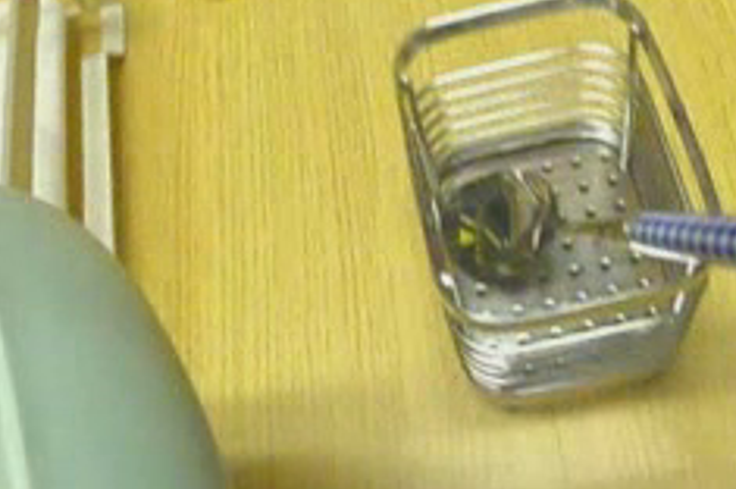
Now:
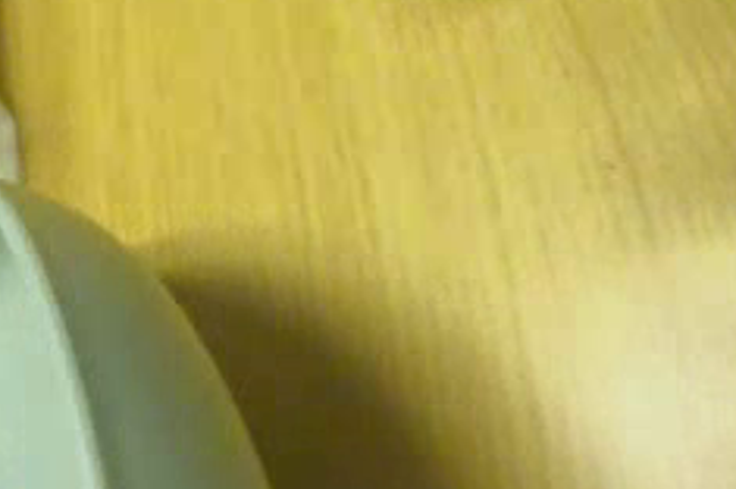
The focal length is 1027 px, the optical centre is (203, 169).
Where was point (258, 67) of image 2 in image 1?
[347, 427]
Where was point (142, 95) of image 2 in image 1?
[253, 423]
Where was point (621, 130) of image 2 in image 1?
out of view
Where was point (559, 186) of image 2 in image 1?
out of view
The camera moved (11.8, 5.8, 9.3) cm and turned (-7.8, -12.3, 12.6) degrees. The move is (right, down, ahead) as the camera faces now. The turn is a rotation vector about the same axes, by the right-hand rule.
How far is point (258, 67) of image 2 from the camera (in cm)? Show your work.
Same point in image 1: (347, 427)
Lens distortion: too large to triangulate
Depth by eye ≈ 21.8 cm
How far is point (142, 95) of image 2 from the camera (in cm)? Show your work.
Same point in image 1: (253, 423)
Lens distortion: too large to triangulate
Depth by eye ≈ 23.7 cm
